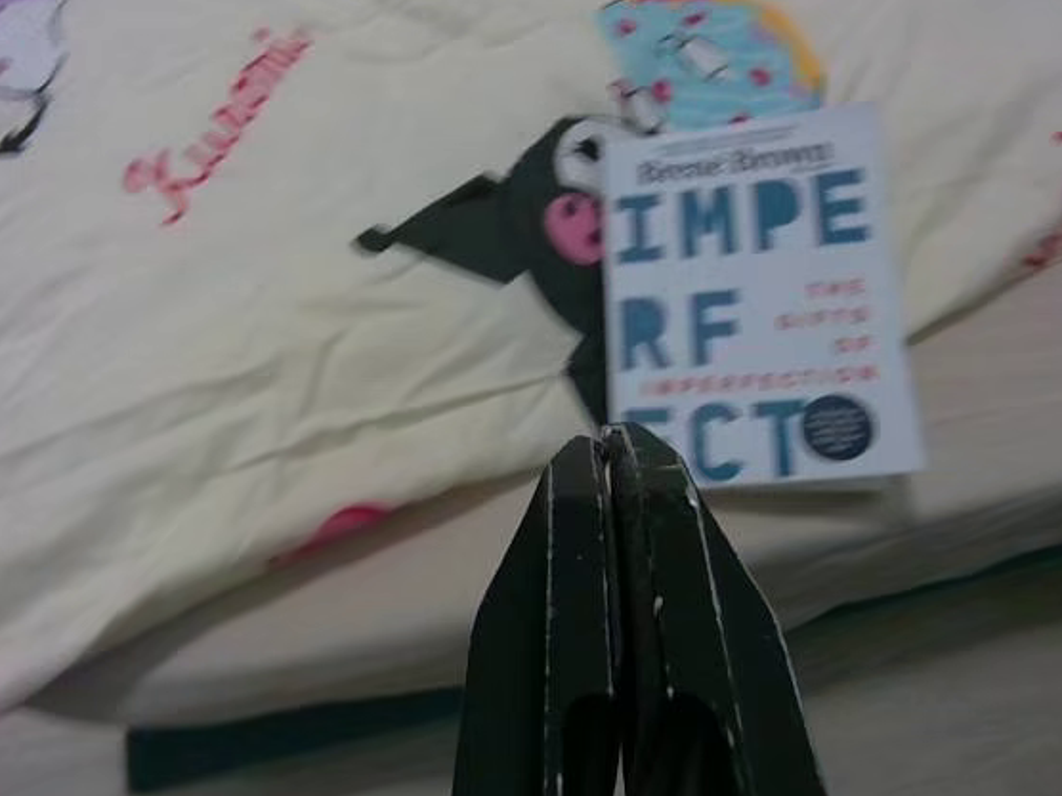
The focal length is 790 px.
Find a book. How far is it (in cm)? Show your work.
Pixel: (755, 333)
Edges: (608, 324), (896, 286)
Size in the image = √((896 − 608)² + (324 − 286)²) = 290 px
Real size ≈ 14.3 cm
Distance = focal length × real size ÷ size in the image = 790 × 14.3 ÷ 290 = 39.0 cm
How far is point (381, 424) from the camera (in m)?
0.370
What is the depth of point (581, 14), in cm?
47.6
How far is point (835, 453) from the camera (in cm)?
36.8
